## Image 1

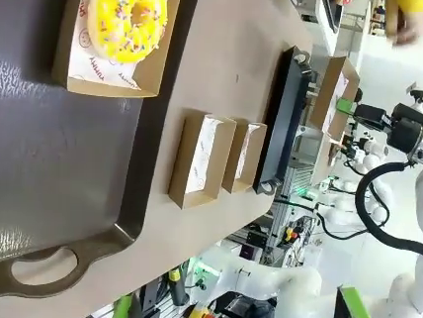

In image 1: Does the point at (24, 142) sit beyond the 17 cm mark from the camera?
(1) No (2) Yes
2
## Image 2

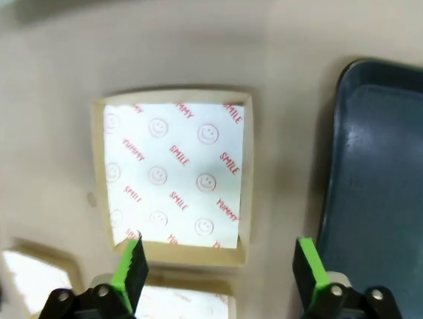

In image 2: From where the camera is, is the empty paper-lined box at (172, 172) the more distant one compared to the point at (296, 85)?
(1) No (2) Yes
2
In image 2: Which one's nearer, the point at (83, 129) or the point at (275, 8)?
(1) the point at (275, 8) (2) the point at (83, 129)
1
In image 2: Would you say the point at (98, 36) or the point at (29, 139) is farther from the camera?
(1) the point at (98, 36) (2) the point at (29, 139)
2
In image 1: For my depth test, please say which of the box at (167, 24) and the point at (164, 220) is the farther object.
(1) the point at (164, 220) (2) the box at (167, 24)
1
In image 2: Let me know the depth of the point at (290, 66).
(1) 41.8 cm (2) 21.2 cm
2
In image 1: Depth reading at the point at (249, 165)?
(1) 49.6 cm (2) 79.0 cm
2
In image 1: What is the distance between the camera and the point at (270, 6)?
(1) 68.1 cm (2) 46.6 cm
1
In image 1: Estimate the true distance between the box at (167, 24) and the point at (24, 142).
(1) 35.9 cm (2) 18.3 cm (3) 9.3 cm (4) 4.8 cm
2
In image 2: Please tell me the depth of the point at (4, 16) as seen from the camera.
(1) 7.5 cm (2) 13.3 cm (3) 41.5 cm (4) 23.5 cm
4
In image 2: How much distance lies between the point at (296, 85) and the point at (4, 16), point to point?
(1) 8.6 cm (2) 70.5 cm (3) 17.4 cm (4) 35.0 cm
4
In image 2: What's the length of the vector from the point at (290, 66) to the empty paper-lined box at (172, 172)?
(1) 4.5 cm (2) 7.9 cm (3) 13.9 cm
3
